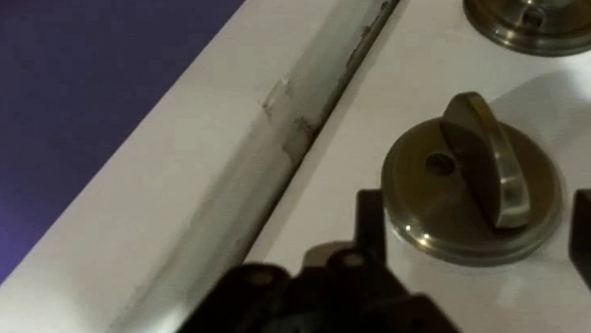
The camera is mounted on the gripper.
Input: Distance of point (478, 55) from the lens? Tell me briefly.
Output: Approximately 9.9 inches.
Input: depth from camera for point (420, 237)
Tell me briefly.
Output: Looks like 7.5 inches.
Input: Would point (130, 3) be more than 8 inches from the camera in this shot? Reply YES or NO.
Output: YES
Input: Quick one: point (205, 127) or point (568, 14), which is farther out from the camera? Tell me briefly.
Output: That would be point (568, 14).
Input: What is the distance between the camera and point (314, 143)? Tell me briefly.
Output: 9.2 inches.
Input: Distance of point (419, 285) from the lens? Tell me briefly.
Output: It's 7.3 inches away.
